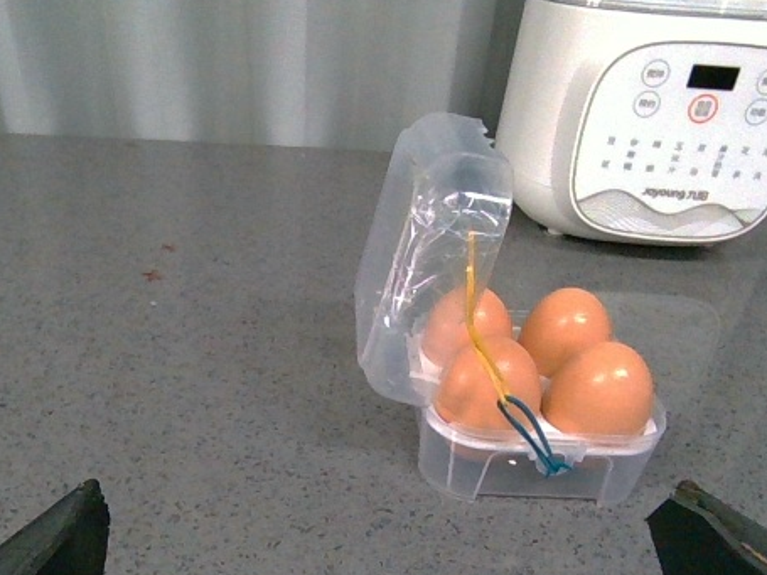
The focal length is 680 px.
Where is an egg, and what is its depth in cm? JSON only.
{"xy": [599, 395], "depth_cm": 25.7}
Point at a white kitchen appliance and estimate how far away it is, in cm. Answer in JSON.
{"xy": [663, 96], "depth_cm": 44.3}
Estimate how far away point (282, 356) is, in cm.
36.8
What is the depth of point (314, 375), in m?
0.354
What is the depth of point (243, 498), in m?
0.275
